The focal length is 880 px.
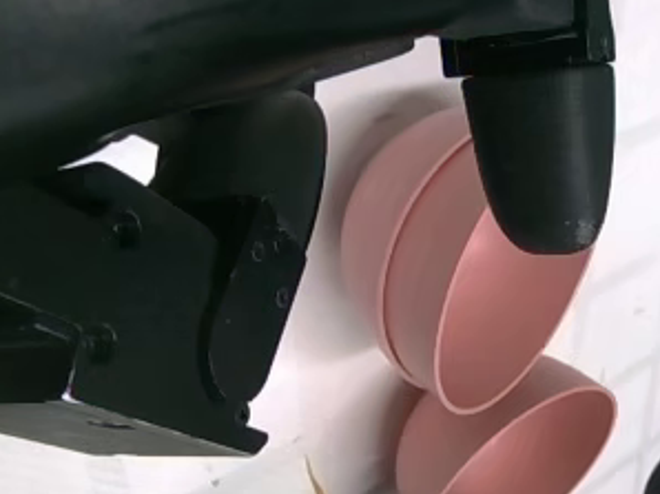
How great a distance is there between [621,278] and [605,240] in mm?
41

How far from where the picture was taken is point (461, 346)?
371 millimetres

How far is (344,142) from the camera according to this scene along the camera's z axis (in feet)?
1.141

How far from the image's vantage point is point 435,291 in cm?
29.5

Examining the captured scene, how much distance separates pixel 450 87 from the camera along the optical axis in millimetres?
369

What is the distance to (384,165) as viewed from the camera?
1.073 feet

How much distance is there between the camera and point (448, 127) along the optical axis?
317 millimetres

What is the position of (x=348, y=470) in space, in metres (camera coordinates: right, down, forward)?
(0.010, 0.109, 0.434)

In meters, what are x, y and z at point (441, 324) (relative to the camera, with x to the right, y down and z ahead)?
(0.038, 0.026, 0.294)

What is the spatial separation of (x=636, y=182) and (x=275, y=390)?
243 mm

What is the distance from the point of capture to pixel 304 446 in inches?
16.03

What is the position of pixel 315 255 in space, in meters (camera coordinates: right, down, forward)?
(-0.005, 0.004, 0.363)

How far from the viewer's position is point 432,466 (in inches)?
15.81

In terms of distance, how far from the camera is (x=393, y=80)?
1.148 feet

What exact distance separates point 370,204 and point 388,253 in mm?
25
